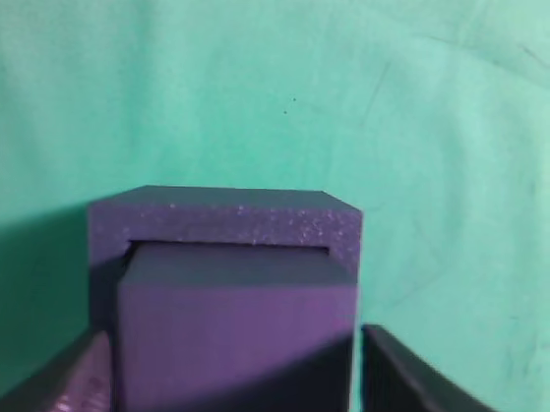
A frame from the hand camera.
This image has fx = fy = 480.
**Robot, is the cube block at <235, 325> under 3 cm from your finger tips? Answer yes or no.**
Yes.

